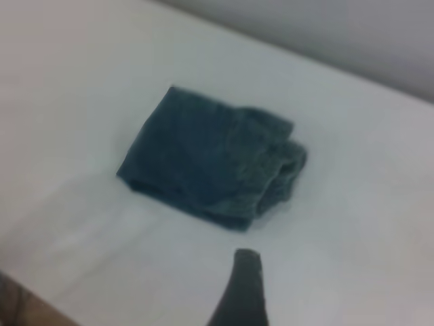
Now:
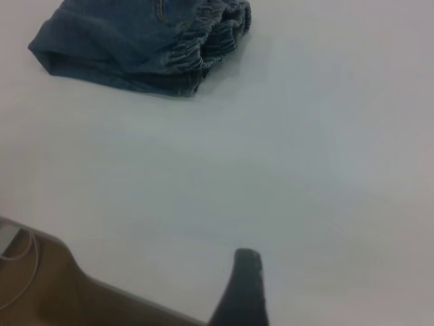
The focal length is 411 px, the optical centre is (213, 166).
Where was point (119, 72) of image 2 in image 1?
[188, 202]
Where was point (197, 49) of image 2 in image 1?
[253, 207]
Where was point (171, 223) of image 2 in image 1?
out of view
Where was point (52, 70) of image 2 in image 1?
[133, 189]
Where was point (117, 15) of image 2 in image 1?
[190, 149]
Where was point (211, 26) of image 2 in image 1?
[268, 184]
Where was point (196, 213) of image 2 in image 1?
out of view
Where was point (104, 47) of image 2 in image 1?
[177, 182]
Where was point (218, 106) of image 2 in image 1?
[269, 243]
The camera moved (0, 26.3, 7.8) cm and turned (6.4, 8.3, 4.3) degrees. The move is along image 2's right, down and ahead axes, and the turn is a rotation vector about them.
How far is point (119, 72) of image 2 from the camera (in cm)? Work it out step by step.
Match in image 1: (188, 202)
Lens distortion: small
With the camera's turn undone = (188, 202) rotated by (-6.4, -8.3, -4.3) degrees = (131, 254)
Parallax in y = 254 - 72 = 182 px
Pixels from centre = 254 - 166 = 88 px
Depth = (focal length * move down - pixels from centre * move ahead) / parallax = (411 * 26.3 - 88 * 7.8) / 182 = (10809.3 - 686.4) / 182 = 10122.9 / 182 = 55.6 cm
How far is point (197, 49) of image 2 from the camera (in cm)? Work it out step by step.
Match in image 1: (253, 207)
Lens distortion: small
With the camera's turn undone = (253, 207) rotated by (-6.4, -8.3, -4.3) degrees = (198, 253)
Parallax in y = 253 - 49 = 204 px
Pixels from centre = 253 - 166 = 87 px
Depth = (focal length * move down - pixels from centre * move ahead) / parallax = (411 * 26.3 - 87 * 7.8) / 204 = (10809.3 - 678.6) / 204 = 10130.7 / 204 = 49.7 cm
